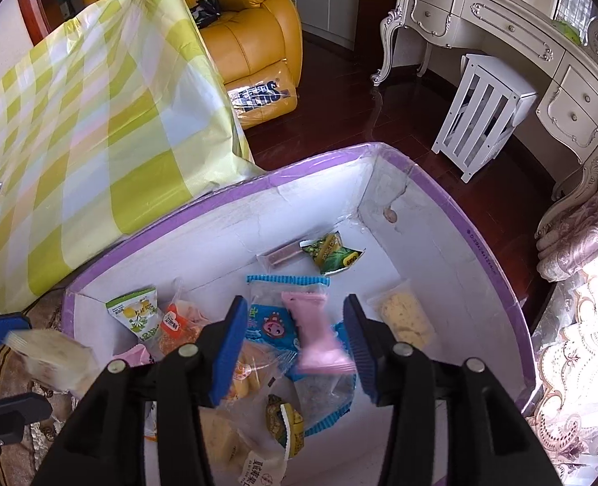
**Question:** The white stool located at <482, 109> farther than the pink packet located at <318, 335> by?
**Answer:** 45.2 cm

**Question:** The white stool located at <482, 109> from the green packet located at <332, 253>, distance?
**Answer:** 90.8 cm

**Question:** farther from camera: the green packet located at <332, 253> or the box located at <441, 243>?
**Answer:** The green packet

